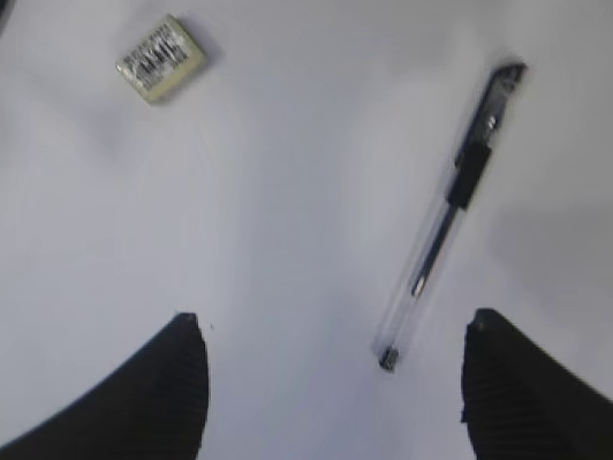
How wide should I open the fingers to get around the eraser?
32 millimeters
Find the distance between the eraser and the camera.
241 millimeters
